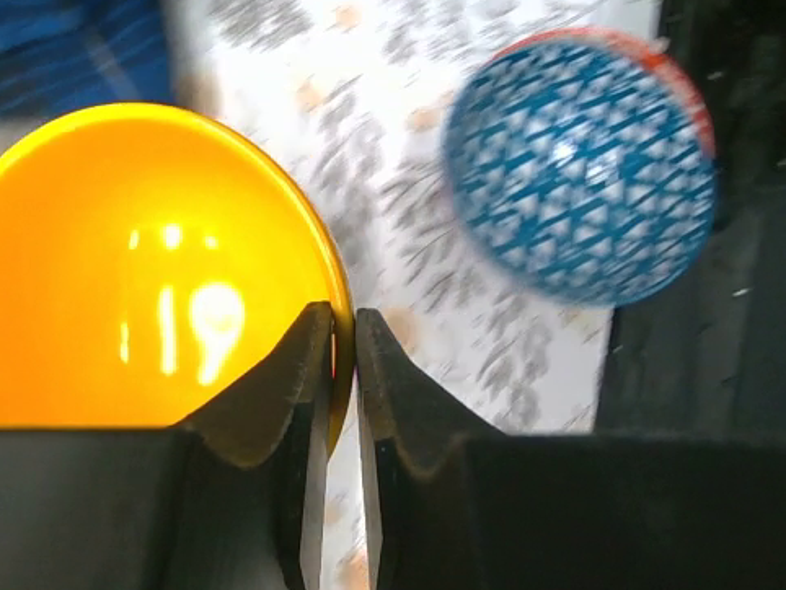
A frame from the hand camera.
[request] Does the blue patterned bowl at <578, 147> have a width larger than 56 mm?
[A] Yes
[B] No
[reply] A
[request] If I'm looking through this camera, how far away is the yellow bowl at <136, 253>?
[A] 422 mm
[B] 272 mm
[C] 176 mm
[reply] C
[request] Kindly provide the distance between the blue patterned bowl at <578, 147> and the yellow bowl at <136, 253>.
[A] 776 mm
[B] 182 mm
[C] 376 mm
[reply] B
